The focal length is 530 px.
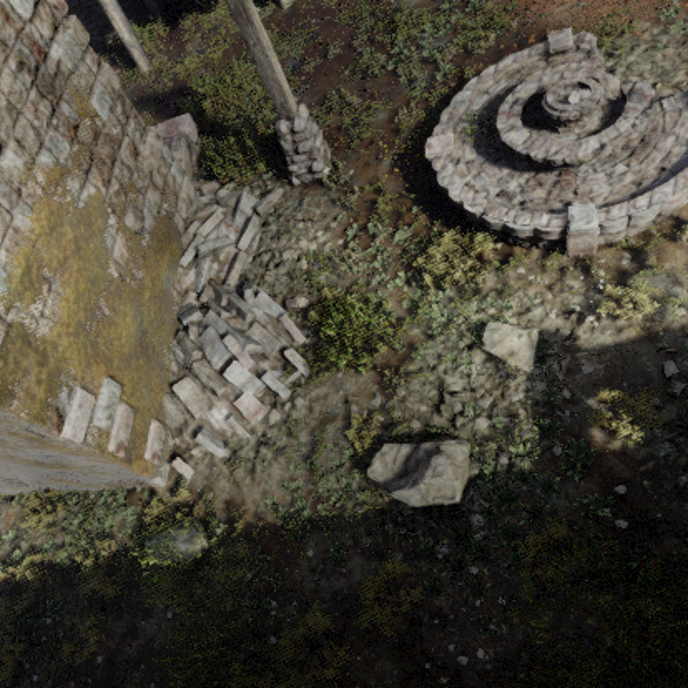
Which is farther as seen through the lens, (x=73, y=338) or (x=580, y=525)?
(x=73, y=338)

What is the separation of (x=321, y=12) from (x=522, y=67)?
19.6ft

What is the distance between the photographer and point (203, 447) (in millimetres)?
8532

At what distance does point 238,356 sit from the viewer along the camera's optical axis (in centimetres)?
861

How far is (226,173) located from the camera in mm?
11592

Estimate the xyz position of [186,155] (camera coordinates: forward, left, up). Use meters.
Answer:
(11.62, 3.52, 4.16)

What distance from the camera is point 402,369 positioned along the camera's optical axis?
809 centimetres

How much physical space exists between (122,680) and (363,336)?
6.08 meters

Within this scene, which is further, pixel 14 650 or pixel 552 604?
pixel 14 650

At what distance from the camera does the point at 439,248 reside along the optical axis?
8538mm

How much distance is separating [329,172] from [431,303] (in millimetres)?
3802

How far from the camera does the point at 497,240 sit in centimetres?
855

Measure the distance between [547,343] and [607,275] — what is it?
1.28 m

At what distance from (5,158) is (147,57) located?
10.2 metres

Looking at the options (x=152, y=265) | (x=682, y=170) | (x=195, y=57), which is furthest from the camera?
(x=195, y=57)

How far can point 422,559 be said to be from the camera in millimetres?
6769

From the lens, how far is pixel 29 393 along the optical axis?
6.08 metres

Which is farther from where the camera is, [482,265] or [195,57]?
[195,57]

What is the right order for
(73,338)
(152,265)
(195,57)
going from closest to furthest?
(73,338) < (152,265) < (195,57)

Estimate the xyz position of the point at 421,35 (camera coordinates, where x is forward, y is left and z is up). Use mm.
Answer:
(11347, -1519, 6299)

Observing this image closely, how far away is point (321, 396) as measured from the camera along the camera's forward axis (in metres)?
8.32

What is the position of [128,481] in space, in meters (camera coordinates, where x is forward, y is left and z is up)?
(8.31, 3.54, -2.25)

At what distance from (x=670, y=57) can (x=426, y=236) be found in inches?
183
